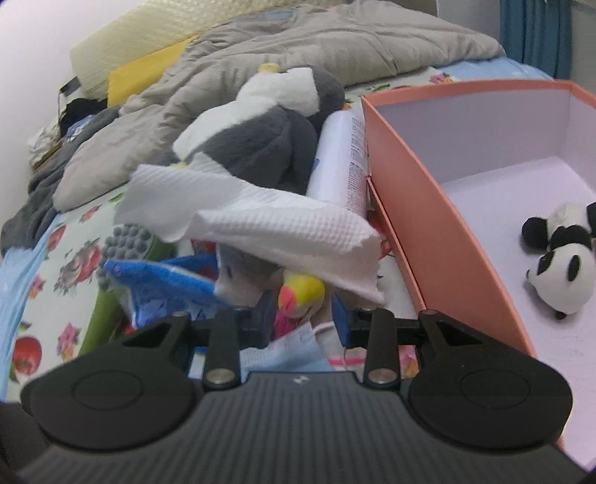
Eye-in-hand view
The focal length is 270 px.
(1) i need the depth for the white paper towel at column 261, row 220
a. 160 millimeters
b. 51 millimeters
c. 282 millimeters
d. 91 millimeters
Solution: a.
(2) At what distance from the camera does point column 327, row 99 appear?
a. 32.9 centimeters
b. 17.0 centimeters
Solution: a.
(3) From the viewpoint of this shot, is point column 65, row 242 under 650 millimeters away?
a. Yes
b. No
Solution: a.
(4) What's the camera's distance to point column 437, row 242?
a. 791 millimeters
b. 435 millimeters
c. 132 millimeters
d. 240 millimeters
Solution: c.
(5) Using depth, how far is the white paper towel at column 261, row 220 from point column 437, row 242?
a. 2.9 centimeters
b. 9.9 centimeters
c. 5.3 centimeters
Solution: b.
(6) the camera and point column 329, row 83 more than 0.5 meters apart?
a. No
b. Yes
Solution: a.
